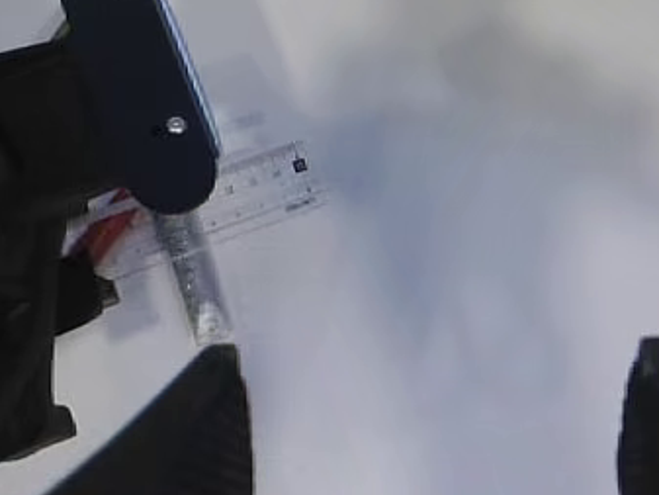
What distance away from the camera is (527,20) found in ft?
1.401

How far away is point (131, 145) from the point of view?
0.273m

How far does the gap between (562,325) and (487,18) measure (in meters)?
0.143

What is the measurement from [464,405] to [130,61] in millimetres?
216

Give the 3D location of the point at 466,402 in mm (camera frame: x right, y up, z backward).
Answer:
(58, -66, -411)

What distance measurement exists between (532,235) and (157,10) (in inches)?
8.40

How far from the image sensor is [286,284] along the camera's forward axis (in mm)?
418

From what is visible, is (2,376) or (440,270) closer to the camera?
(2,376)

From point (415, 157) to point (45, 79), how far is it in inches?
7.36

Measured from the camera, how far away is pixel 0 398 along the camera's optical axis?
30.2 cm

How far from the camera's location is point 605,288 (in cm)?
41.4

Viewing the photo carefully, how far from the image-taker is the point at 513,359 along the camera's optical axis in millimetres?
412

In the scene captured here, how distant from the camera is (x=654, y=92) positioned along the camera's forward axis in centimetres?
42.2

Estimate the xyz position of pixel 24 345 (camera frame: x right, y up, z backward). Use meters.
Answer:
(-0.089, -0.028, -0.302)

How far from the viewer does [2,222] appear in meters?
0.282

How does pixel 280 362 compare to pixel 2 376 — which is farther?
pixel 280 362

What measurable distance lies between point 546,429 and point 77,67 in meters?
0.247

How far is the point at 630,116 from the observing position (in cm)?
42.1

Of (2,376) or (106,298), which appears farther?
(106,298)

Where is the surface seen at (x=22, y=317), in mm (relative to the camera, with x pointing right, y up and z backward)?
(-90, -20, -302)

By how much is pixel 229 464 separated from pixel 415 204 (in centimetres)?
31.8
